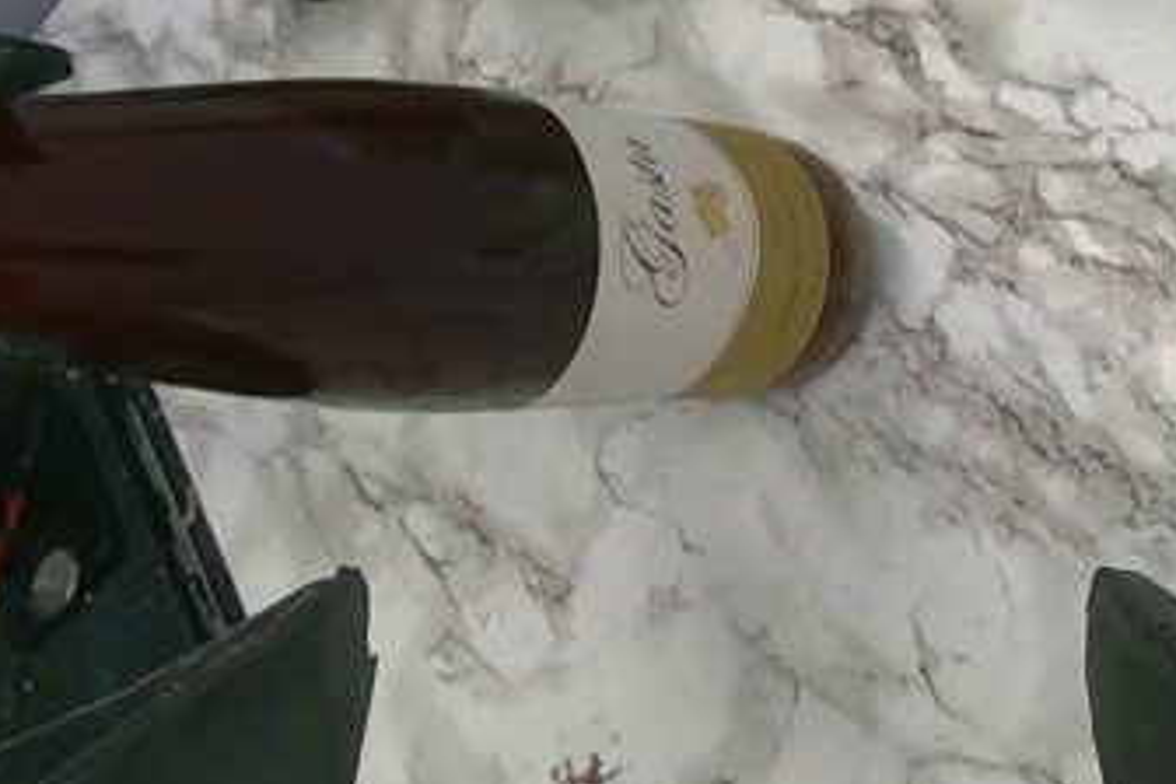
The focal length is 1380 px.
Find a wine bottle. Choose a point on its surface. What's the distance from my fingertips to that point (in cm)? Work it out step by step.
Where the fingertips would meet: pixel (723, 607), depth ≈ 14.9 cm
Wine bottle: pixel (358, 243), depth ≈ 26.4 cm
Ahead = object depth - fingertip depth = 26.4 - 14.9 = 11.5 cm
Right of the fingertips ≈ -7.5 cm
Down from the fingertips ≈ -5.5 cm
Straight-line distance = √(ahead² + right² + down²) = √(11.5² + (-7.5)² + (-5.5)²) = 14.8 cm
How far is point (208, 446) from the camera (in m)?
0.550
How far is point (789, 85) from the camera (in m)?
0.441
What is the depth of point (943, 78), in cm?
40.9
